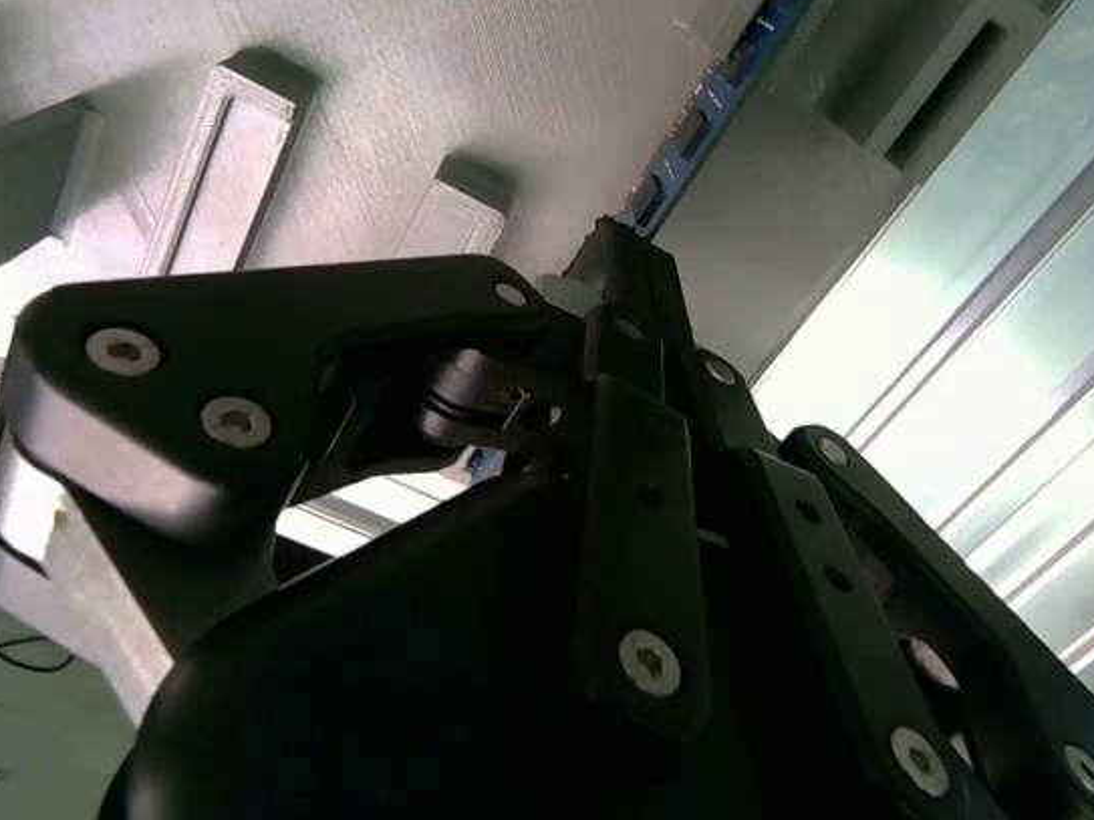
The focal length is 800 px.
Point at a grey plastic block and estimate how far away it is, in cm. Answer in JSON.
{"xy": [968, 31], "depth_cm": 13.9}
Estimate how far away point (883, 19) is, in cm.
16.0
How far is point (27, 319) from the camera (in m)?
0.07
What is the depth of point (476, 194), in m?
0.17
